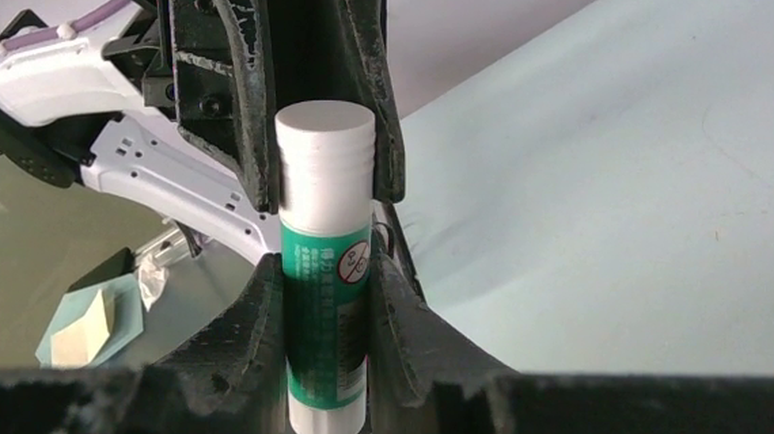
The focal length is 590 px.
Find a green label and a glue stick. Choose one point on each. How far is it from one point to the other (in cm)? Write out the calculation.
Green label: at (325, 261), depth ≈ 11.3 cm
Glue stick: at (325, 129), depth ≈ 10.5 cm
Difference across the image ≈ 2.5 cm
Depth difference = 11.3 − 10.5 = 0.8 cm
Distance = √(difference across the image² + depth difference²) = √(2.5² + 0.8²) = 2.6 cm
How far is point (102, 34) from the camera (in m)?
0.34
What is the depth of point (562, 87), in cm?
65.3
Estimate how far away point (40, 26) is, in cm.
47.6
